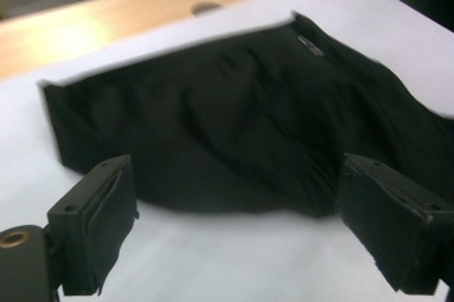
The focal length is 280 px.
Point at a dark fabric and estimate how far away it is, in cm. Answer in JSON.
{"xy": [237, 115], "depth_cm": 22.7}
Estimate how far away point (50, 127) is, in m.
0.198
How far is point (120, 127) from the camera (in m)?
0.203
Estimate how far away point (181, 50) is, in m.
0.265
